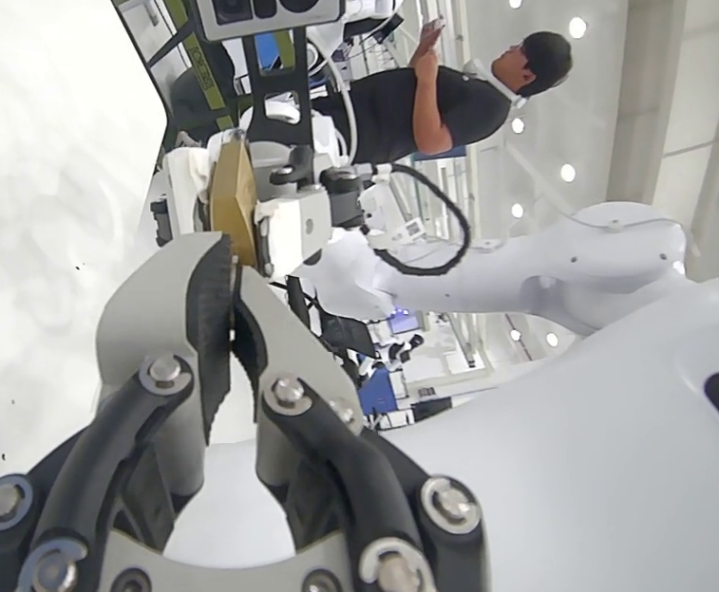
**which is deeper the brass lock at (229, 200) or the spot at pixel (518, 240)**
The spot at pixel (518, 240).

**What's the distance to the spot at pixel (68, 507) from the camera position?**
~6 centimeters.

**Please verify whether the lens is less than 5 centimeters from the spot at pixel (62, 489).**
No.

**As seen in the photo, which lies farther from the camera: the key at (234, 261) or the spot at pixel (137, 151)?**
The spot at pixel (137, 151).

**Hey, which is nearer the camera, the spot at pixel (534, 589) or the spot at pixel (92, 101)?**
The spot at pixel (534, 589).

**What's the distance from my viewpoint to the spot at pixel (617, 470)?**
~33 centimeters.

